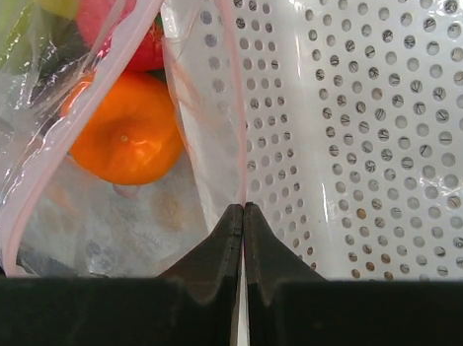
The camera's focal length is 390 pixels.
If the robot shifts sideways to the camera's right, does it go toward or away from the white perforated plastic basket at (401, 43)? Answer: toward
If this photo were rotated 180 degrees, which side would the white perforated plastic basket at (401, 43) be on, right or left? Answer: left
